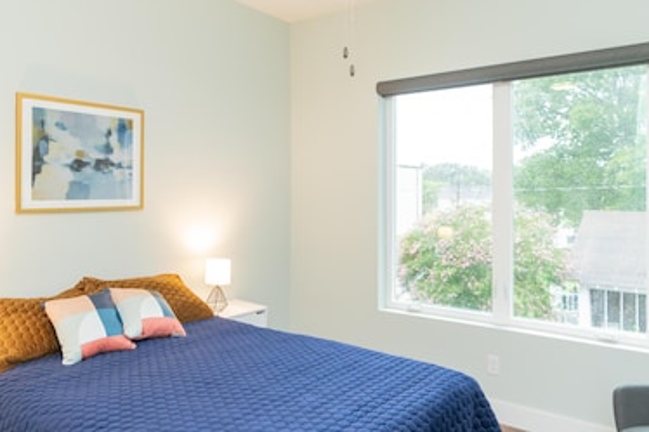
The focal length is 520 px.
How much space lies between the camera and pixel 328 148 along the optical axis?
4.19 m

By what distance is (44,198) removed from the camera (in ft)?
8.92

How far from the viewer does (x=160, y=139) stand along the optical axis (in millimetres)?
3333

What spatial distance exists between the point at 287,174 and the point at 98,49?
1.88 m

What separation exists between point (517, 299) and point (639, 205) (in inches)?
35.8

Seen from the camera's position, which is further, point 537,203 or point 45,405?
point 537,203

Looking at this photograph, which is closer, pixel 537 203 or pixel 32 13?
pixel 32 13

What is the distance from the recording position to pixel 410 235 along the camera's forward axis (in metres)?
4.00

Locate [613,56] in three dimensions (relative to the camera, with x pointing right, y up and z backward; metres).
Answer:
(1.62, 0.91, -3.00)

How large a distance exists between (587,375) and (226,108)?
2896 millimetres

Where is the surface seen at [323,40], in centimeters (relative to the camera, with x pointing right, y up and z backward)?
(-2, 144, -419)

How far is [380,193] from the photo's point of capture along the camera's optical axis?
13.1 ft

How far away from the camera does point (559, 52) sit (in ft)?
10.5

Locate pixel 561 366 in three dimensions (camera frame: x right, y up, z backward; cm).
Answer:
(141, -89, -330)

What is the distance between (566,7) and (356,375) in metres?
2.51

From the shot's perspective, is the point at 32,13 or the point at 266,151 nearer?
the point at 32,13

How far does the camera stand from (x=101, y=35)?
2951mm

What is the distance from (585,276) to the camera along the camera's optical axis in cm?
329

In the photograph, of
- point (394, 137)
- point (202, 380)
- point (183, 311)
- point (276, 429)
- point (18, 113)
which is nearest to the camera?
point (276, 429)

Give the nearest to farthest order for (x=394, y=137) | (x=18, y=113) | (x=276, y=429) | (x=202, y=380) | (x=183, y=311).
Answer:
(x=276, y=429), (x=202, y=380), (x=18, y=113), (x=183, y=311), (x=394, y=137)

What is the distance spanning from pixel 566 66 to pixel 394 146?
130 cm

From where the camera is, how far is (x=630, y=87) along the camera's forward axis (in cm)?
309

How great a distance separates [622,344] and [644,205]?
2.65 feet
